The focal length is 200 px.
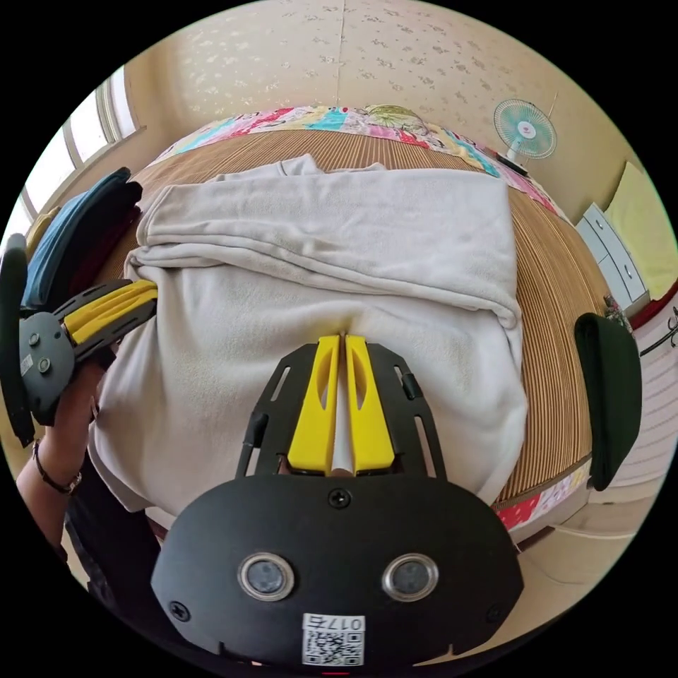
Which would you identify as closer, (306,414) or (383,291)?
(306,414)

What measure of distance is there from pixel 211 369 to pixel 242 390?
36mm

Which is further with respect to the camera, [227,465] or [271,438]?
[227,465]

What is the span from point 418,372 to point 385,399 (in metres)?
0.077

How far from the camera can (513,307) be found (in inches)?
5.05

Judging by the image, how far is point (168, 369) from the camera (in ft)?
0.475

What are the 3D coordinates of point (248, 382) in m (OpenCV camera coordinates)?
(-0.072, 0.029, 0.148)

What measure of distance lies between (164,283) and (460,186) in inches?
14.05

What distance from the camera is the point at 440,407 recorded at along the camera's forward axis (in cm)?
14.0

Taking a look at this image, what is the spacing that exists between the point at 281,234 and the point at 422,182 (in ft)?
0.554

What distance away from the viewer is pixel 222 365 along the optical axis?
15.1cm

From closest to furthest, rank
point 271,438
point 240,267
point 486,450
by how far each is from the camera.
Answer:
point 271,438
point 486,450
point 240,267

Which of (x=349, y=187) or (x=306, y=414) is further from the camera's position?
(x=349, y=187)

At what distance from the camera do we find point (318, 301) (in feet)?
0.549

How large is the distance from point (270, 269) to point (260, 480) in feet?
0.552

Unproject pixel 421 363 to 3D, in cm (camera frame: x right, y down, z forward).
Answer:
(6.6, 1.4, 14.7)

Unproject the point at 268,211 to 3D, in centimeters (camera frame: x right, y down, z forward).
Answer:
(-7.7, -14.9, 18.3)

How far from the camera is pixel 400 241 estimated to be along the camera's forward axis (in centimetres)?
16.3

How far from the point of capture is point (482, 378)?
0.140 metres

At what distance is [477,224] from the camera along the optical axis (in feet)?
0.468

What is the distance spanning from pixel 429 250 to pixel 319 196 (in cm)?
13.6

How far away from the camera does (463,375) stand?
143 mm

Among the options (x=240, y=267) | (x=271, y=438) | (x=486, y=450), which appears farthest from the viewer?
(x=240, y=267)
